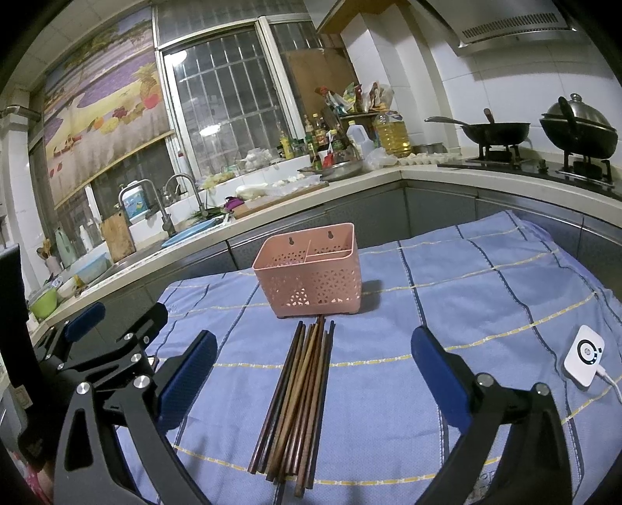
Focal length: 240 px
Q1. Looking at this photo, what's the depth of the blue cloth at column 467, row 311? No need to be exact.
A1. around 29 centimeters

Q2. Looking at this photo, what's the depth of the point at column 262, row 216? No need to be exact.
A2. around 80 centimeters

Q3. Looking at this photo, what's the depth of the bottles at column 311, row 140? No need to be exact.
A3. around 125 centimeters

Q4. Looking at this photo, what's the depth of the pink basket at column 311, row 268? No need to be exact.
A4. around 35 centimeters

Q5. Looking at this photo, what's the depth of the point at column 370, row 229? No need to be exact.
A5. around 95 centimeters

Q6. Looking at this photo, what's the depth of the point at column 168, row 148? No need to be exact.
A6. around 108 centimeters

